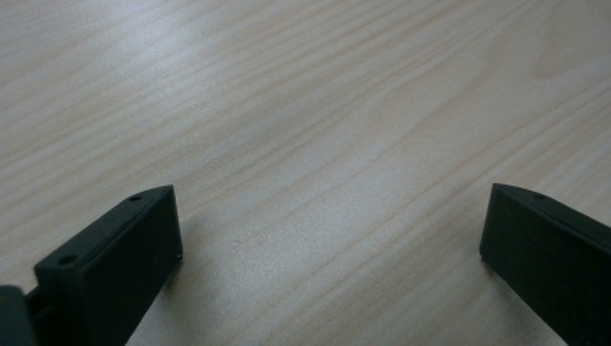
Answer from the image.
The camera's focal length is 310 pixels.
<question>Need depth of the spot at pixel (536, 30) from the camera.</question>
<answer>14.6 cm</answer>
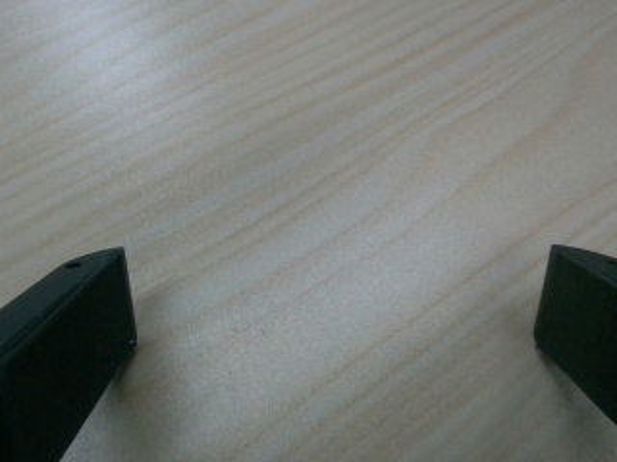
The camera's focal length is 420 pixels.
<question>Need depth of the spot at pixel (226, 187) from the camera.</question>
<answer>11.8 cm</answer>
